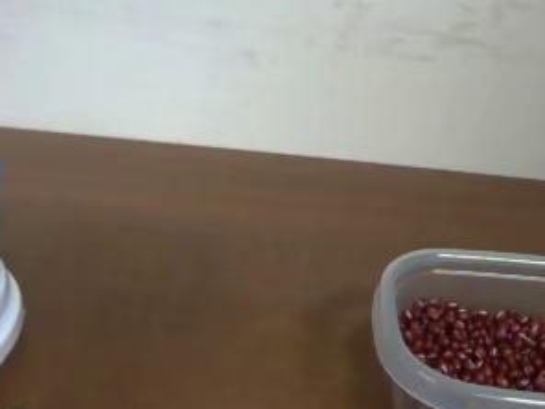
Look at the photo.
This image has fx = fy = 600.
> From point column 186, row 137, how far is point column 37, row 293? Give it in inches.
Estimated: 10.7 inches.
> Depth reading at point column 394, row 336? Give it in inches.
10.4 inches or so.
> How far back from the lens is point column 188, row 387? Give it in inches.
13.1 inches from the camera.
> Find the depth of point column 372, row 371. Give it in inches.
The camera is 13.7 inches from point column 372, row 371.
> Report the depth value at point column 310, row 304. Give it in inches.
15.9 inches from the camera.
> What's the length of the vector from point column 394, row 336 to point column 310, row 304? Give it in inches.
I'd say 5.6 inches.
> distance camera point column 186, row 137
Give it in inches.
Close to 25.0 inches.
